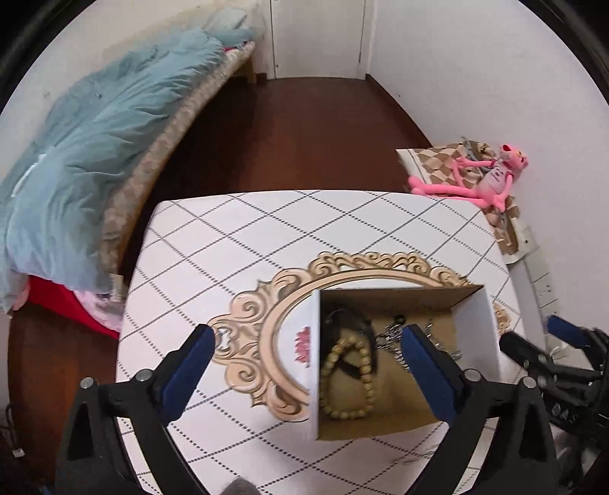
**Depth reading at pixel 443,398?**
roughly 6.4 cm

**Where along the depth axis is the table seen at 236,236, counting from the camera?**
roughly 29.6 cm

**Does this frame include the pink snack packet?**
no

**Where in the image can you see an open cardboard box?**
475,327

**Tell me the distance from the viewpoint to pixel 427,382.**
roughly 7.8 cm

